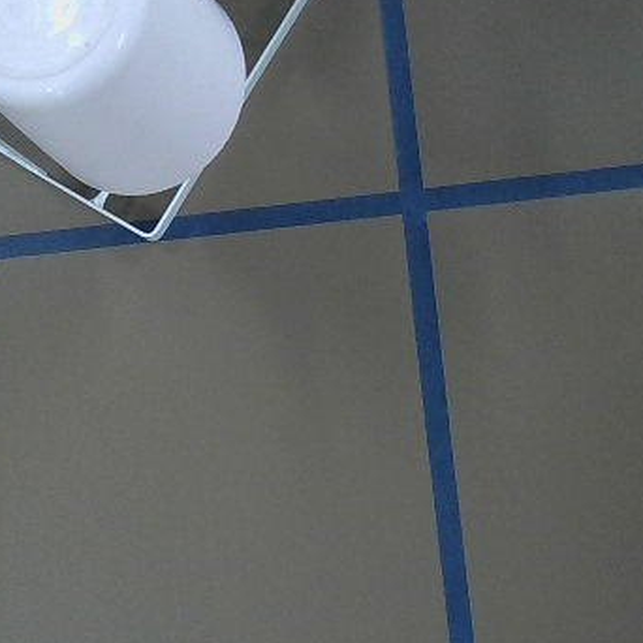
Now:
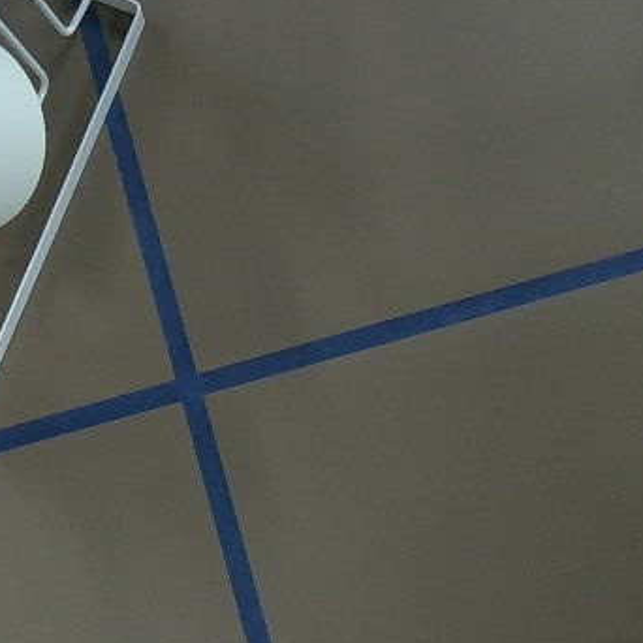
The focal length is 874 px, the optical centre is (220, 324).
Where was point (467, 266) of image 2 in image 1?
out of view
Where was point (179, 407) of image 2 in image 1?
[399, 219]
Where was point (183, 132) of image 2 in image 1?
out of view
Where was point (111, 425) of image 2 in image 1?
[325, 227]
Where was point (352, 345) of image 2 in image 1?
[594, 184]
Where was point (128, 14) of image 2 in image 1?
out of view
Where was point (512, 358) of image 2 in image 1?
out of view
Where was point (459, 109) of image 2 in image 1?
out of view
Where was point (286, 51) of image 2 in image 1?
out of view
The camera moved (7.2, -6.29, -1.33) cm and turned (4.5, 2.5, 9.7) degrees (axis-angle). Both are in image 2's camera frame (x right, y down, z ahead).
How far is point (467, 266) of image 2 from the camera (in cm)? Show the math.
In image 1: out of view, so can't triangulate
Depth ~ 39.3 cm
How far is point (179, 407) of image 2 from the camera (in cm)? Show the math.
In image 1: (399, 219)
Lens distortion: small
With the camera's turn undone = (399, 219) rotated by (-4.5, -2.5, -9.7) degrees = (344, 263)
Shift in x = 344 - 179 = 165 px
Pixels from centre = 344 - 220 = 124 px
Depth = (focal length * move right - pixels from centre * move ahead) / shift = (874 * 7.2 - 124 * (-1.33)) / 165 = (6292.8 - (-164.92)) / 165 = 6457.72 / 165 = 39.1 cm
